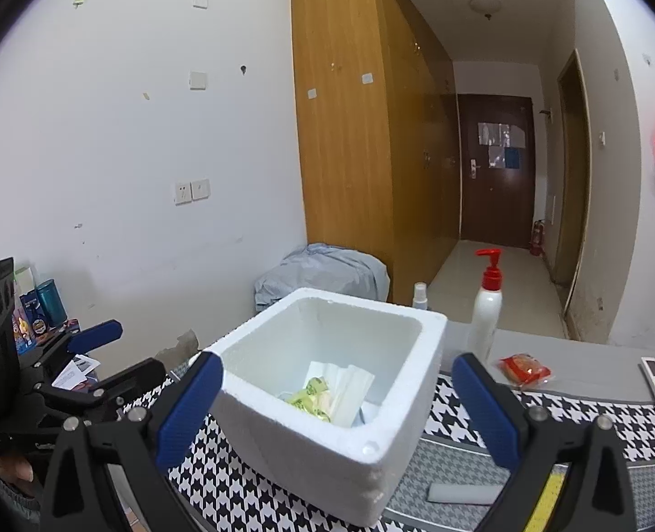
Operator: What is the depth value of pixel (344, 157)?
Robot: 1.46 metres
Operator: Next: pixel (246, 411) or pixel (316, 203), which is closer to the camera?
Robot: pixel (246, 411)
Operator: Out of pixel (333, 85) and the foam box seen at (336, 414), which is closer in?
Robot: the foam box seen at (336, 414)
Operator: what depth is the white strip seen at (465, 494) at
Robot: 0.18 metres
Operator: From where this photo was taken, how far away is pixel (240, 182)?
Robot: 1.31 metres
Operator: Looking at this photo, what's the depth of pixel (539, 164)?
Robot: 2.60 metres
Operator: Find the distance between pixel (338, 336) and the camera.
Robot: 0.31 metres
